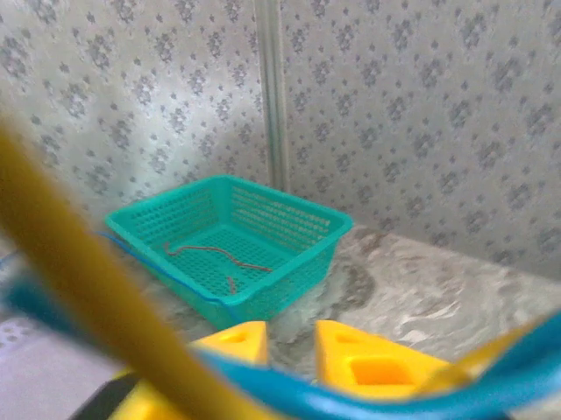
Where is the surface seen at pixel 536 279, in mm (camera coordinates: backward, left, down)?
(-534, -395, 109)

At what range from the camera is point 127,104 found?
58.3 cm

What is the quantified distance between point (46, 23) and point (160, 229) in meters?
0.358

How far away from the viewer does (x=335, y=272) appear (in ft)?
1.894

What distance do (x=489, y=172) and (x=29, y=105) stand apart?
0.732m

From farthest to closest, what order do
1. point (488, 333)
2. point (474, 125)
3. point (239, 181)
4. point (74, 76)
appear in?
point (239, 181), point (474, 125), point (74, 76), point (488, 333)

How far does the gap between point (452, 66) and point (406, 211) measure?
29.0 centimetres

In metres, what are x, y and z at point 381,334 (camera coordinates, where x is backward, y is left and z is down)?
(-0.452, -0.128, 0.164)

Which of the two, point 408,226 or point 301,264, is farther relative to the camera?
point 408,226

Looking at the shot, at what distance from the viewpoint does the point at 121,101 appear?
573 millimetres

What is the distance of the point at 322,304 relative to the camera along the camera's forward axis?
0.510m

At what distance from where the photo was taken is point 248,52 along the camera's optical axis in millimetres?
756

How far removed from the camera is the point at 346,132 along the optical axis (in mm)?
750

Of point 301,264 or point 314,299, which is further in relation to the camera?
point 314,299

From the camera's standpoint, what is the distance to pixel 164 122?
2.112ft

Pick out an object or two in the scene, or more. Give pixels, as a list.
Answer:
- blue strand (289, 389)
- teal basket (263, 271)
- blurred yellow strand (79, 262)

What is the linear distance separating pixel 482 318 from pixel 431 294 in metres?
0.073

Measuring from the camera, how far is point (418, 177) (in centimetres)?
68.4
